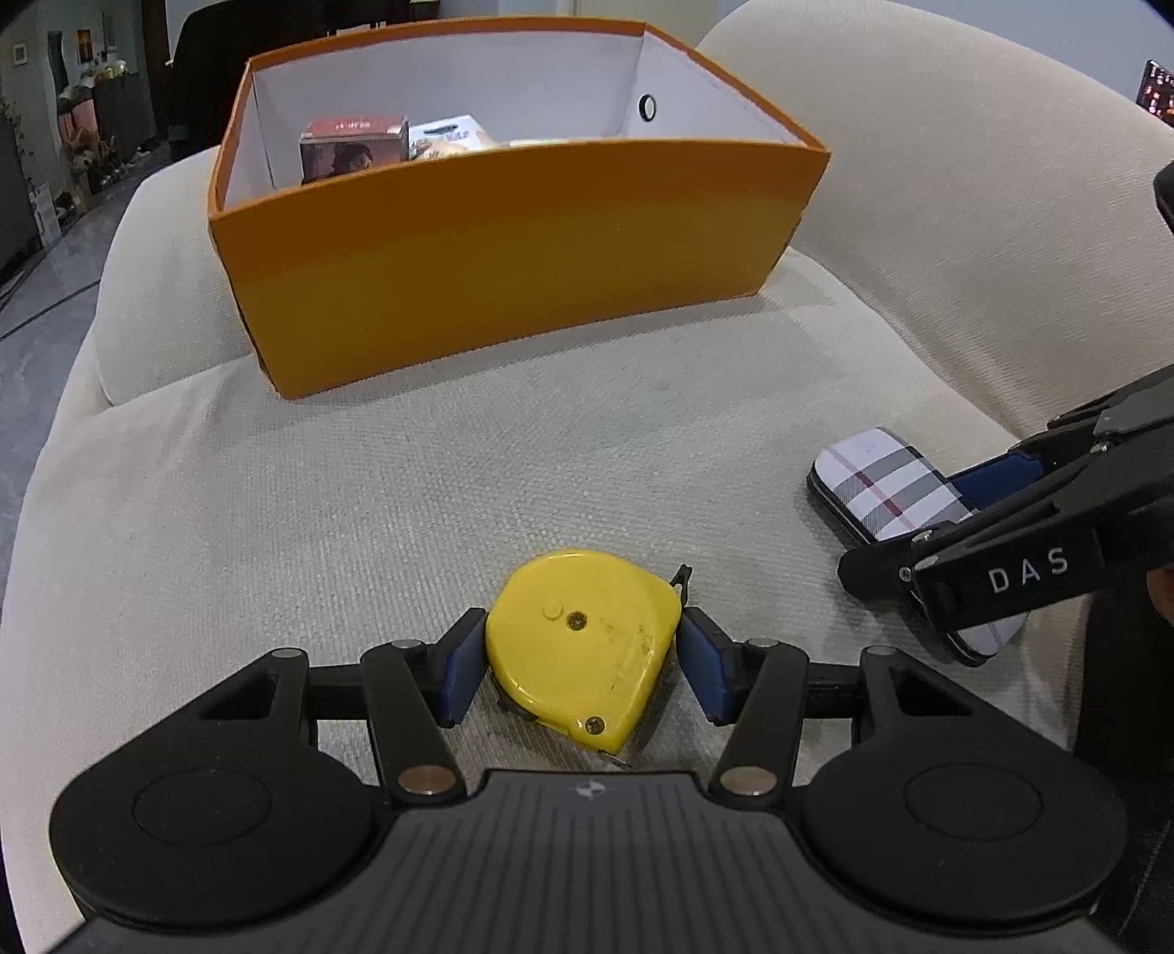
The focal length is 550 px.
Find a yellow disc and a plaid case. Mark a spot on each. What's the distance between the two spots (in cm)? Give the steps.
Yellow disc: at (580, 627), depth ~ 12.9 cm
Plaid case: at (886, 485), depth ~ 17.9 cm
Difference in the image plane ~ 11.6 cm
Depth difference = 17.9 - 12.9 = 5.0 cm
Straight-line distance = sqrt(difference in the image plane**2 + depth difference**2) = sqrt(11.6**2 + 5.0**2) = 12.6 cm
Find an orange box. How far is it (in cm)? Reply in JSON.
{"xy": [674, 194], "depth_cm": 22.2}
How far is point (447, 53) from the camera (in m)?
0.281
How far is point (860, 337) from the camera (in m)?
0.285
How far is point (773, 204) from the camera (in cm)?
24.7
